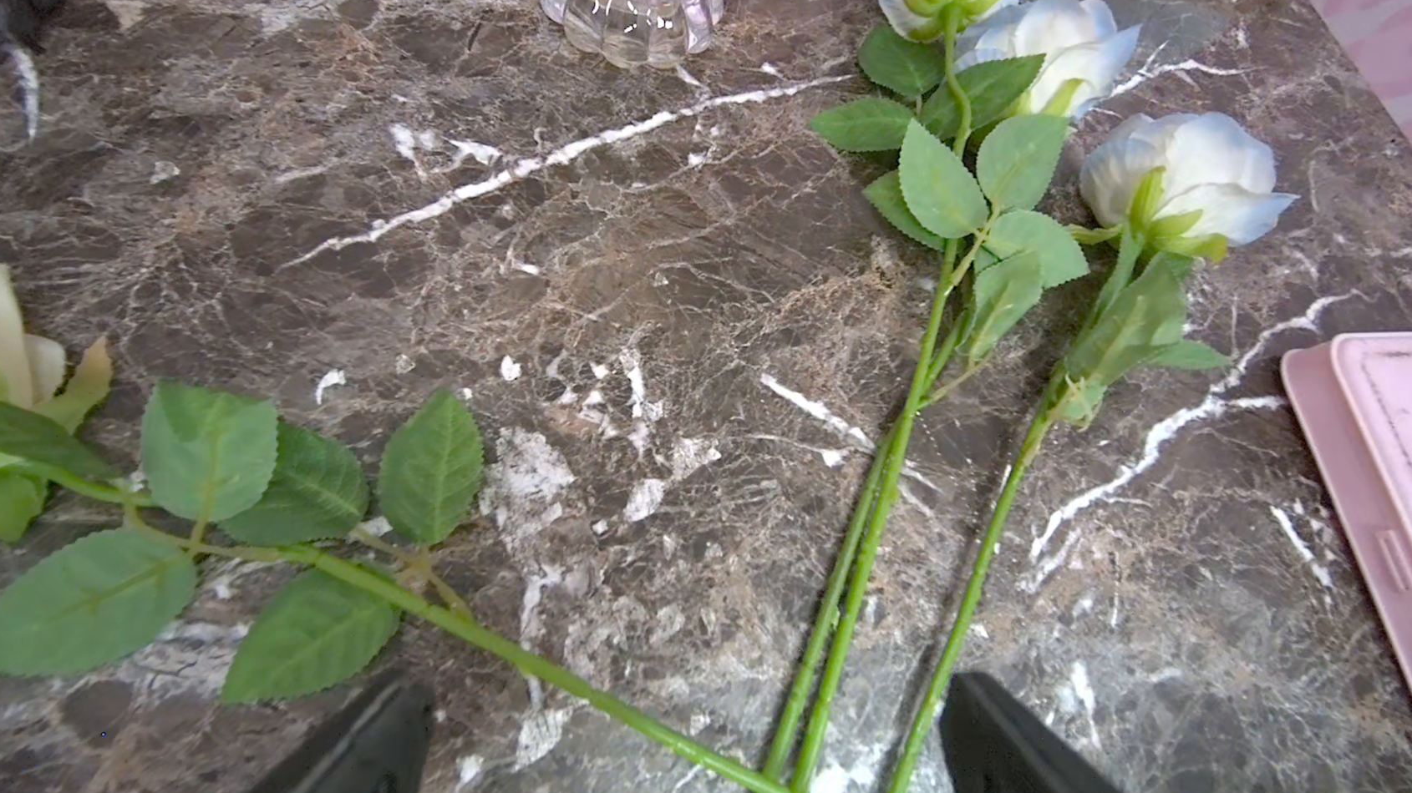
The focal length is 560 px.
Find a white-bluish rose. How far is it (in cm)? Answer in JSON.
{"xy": [1057, 27], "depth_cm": 25.7}
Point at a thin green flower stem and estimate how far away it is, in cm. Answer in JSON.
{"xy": [299, 553], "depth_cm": 17.5}
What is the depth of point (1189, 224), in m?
0.26
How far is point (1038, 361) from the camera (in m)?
0.27
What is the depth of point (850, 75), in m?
0.30
